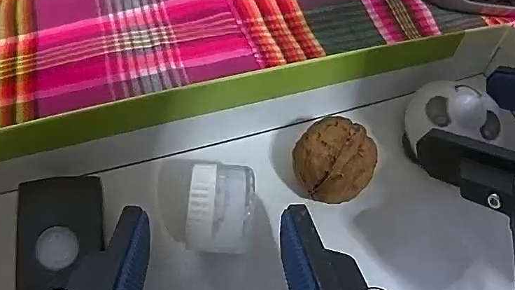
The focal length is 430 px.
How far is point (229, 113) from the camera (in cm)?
14.6
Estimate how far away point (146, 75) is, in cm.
18.2
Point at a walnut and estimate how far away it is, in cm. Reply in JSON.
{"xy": [336, 155], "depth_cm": 13.3}
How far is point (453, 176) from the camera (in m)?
0.13
